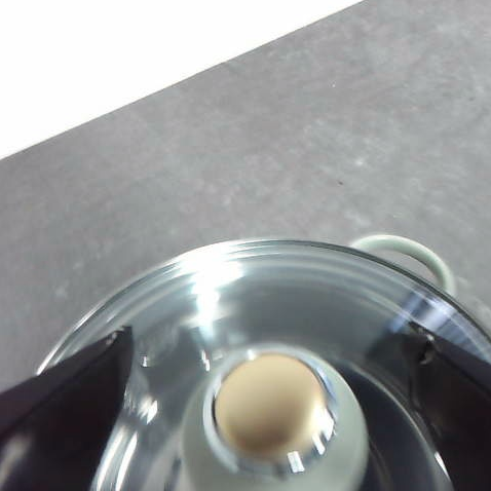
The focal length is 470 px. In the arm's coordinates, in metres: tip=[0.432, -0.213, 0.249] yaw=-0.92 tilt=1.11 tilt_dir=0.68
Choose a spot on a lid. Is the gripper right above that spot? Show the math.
Lid: at (334, 303)
Going straight down, the gripper lands at: (277, 398)
Error right in the picture ≈ 0.029 m
Error up in the picture ≈ 0.083 m
Picture right, in the arm's axes = (cos(yaw), sin(yaw)) = (cos(-0.92), sin(-0.92)) = (0.606, -0.796)
Picture up, in the arm's axes = (-sin(yaw), cos(yaw)) = (0.796, 0.606)
Move = error right × picture right + error up × picture up = 0.029 × (0.606, -0.796) + 0.083 × (0.796, 0.606) = (0.084, 0.027) m
Target = tip + move = (0.432, -0.213) + (0.084, 0.027) = (0.516, -0.186) m
Distance to move = √(0.084² + 0.027²) = 0.088 m
Lined up (within 0.02 m)? 0.088 ≥ 0.02, so no
